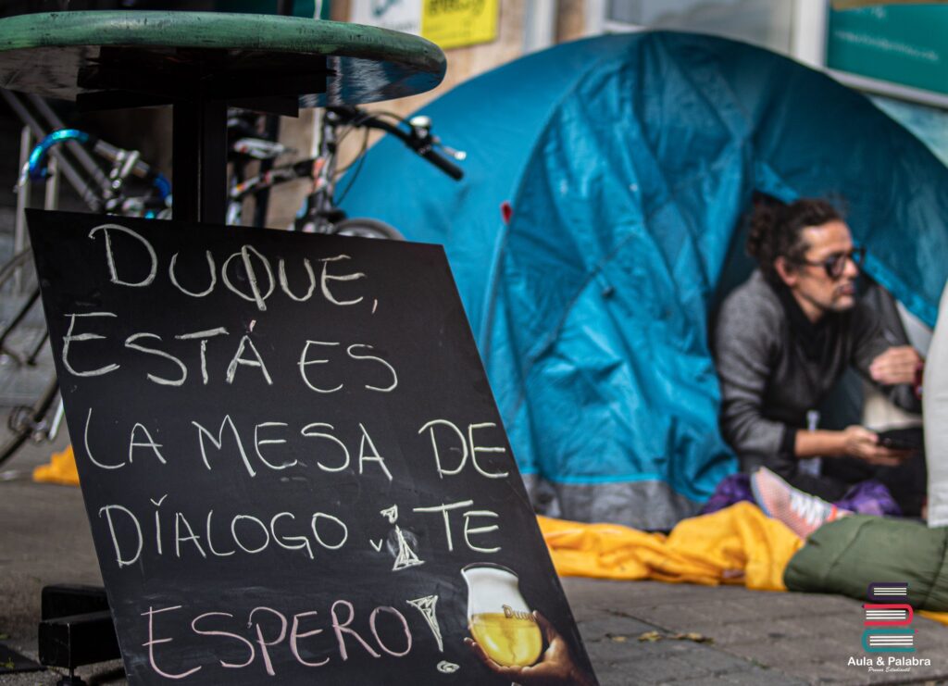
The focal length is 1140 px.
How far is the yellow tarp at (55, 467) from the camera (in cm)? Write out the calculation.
Edges: (31, 475), (78, 475)
Physical size ≈ 20.2 cm
Apparent size = 78 - 31 = 47 px
Distance = focal length × physical size / apparent size = 1140 × 20.2 / 47 = 490.0 cm
